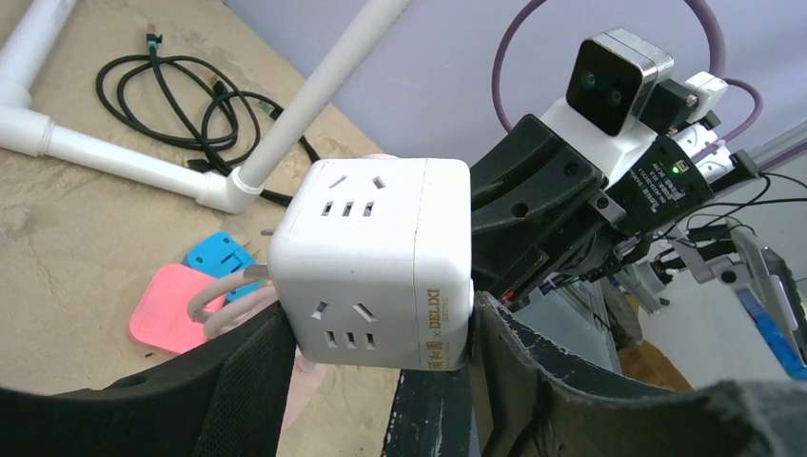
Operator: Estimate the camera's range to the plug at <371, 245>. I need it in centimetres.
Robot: 10.9 centimetres
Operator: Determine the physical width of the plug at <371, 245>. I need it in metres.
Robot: 0.054 metres
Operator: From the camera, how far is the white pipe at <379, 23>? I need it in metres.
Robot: 0.296 metres
